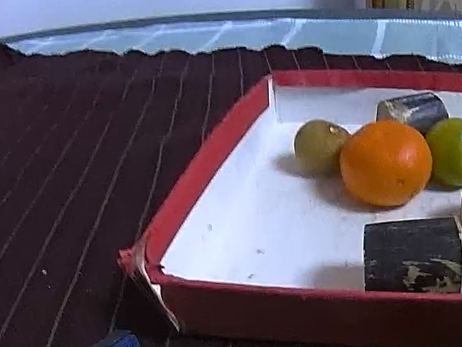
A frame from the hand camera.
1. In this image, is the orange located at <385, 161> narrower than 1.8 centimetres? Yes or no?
no
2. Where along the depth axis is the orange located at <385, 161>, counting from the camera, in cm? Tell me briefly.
Approximately 23.9 centimetres.
